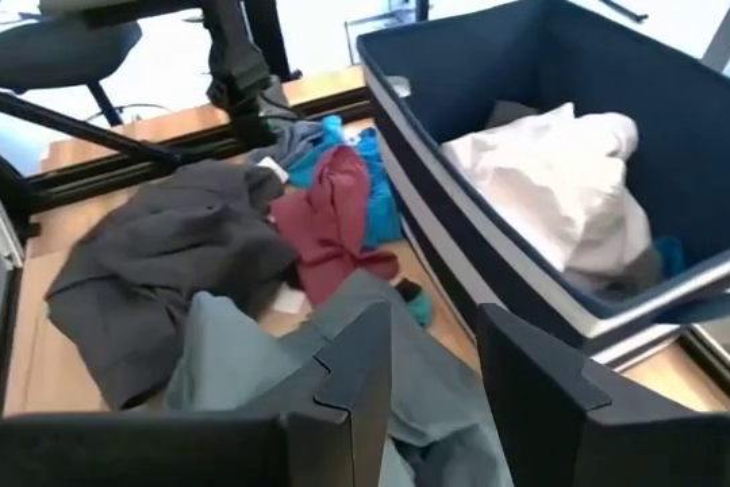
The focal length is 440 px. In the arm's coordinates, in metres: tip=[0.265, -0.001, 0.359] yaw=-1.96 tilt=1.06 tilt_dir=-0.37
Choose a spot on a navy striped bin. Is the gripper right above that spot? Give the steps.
Navy striped bin: pixel (726, 160)
Spot straight below the gripper: below the image
Error right in the image ≈ 0.297 m
Error up in the image ≈ 0.271 m
Image right, in the arm's axes = (cos(yaw), sin(yaw)) = (cos(-1.96), sin(-1.96)) = (-0.379, -0.925)
Image up, in the arm's axes = (-sin(yaw), cos(yaw)) = (0.925, -0.379)
Move = error right × image right + error up × image up = 0.297 × (-0.379, -0.925) + 0.271 × (0.925, -0.379) = (0.138, -0.377) m
New position = tip + move = (0.265, -0.001) + (0.138, -0.377) = (0.403, -0.378) m
Length of the move = √(0.138² + (-0.377)²) = 0.401 m
Lined up (within 0.02 m)? 0.401 ≥ 0.02, so no
